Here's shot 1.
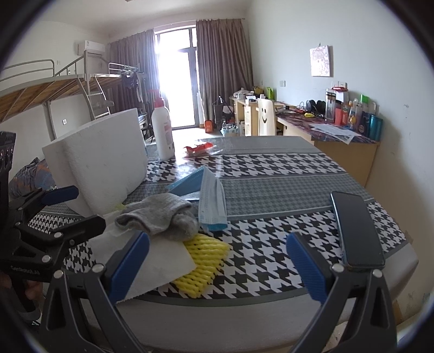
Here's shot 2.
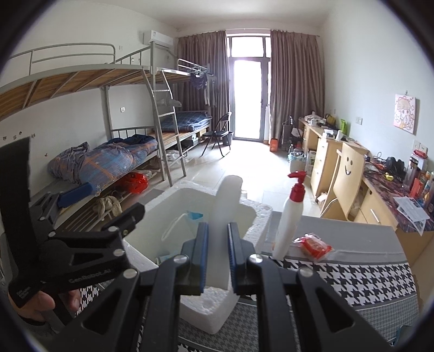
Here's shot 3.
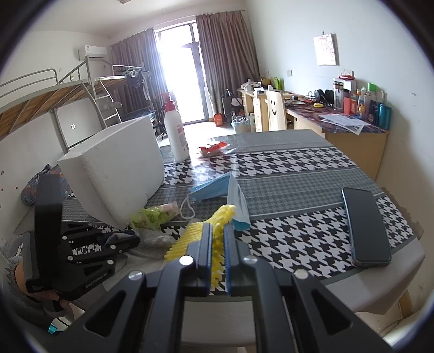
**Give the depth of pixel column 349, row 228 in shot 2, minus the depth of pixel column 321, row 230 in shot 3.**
6.5 in

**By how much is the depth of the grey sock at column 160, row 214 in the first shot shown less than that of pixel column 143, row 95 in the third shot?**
118.9 in

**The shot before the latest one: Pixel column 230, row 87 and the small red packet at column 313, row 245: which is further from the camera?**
pixel column 230, row 87

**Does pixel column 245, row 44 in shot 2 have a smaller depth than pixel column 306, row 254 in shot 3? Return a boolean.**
false

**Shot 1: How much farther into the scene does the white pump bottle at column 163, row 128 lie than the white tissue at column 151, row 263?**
approximately 9.3 in

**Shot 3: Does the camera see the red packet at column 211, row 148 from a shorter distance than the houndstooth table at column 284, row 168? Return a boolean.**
false

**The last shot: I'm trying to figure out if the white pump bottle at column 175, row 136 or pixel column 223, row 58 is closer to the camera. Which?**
the white pump bottle at column 175, row 136

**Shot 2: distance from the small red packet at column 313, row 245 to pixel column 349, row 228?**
approximately 7.2 in

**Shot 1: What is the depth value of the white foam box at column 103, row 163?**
approximately 8.9 in

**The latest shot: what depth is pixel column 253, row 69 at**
approximately 116.4 in

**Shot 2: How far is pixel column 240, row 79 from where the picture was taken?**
approximately 123.9 in

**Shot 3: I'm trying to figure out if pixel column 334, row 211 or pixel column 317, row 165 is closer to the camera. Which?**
pixel column 334, row 211

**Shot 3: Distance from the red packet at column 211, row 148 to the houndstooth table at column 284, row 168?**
approximately 8.0 in

